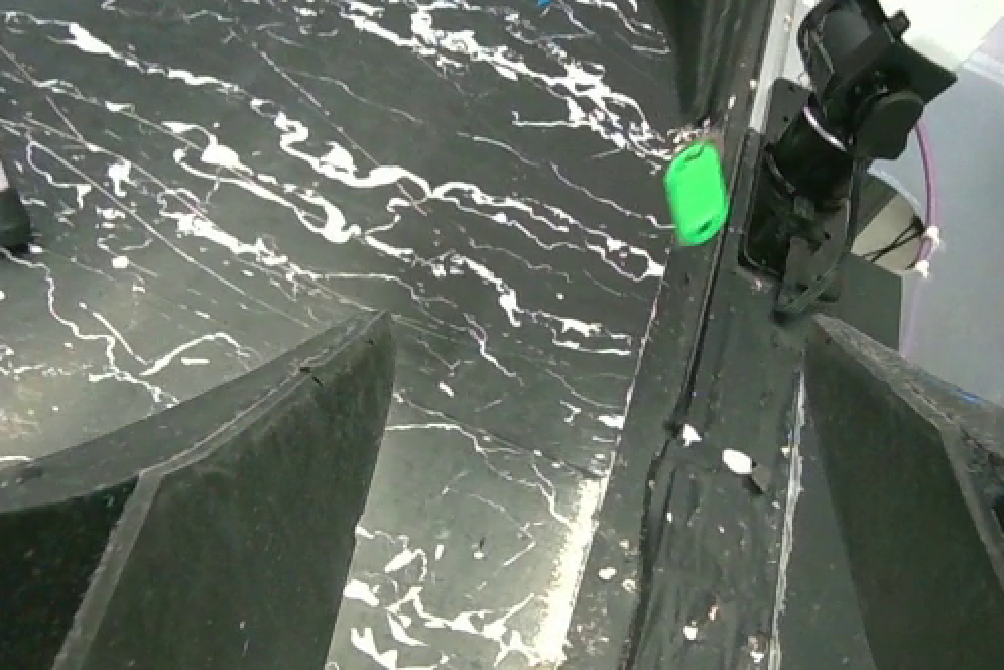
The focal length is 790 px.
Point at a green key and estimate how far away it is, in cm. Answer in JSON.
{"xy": [692, 180], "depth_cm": 26.2}
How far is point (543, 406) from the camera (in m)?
0.400
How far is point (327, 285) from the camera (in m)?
0.402
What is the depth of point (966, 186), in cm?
63.1
